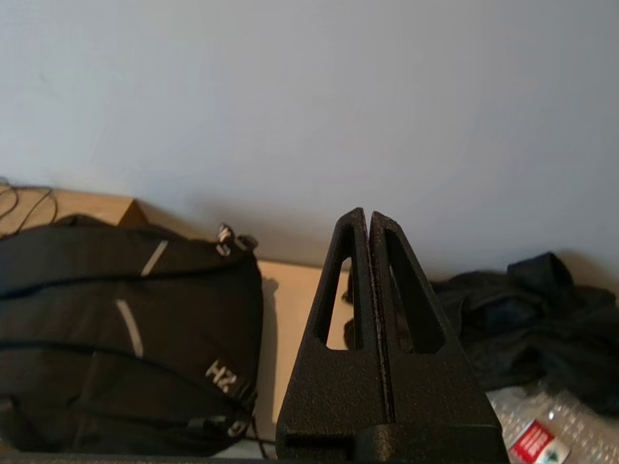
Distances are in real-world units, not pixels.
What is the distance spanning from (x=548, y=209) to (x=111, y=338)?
634 millimetres

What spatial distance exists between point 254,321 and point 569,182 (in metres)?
0.506

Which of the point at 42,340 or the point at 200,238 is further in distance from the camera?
the point at 200,238

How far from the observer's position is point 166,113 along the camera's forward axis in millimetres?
639

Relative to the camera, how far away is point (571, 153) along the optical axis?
0.528m

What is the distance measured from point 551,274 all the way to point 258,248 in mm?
535

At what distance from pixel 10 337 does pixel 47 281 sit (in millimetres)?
85

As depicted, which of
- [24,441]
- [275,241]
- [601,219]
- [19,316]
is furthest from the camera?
[275,241]

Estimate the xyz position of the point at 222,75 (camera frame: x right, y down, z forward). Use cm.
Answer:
(-11.5, -20.8, 56.4)

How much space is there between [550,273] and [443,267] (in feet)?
0.617

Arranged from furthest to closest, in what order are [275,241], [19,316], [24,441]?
1. [275,241]
2. [19,316]
3. [24,441]

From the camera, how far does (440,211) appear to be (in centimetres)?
66.3

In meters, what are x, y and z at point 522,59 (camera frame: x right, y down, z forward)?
(0.238, -0.193, 0.455)

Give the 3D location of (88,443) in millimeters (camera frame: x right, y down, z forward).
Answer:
(-258, 249, 497)

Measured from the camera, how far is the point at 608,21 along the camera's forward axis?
1.329ft

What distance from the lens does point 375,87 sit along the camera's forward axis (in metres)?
0.526

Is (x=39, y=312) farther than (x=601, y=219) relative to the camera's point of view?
No

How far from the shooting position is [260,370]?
28.82 inches

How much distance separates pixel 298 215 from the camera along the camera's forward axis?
75.3 cm

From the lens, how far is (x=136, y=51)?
568 millimetres

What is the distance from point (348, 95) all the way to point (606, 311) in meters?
0.515

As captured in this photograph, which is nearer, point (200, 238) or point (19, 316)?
point (19, 316)

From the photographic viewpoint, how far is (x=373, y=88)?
0.526 metres
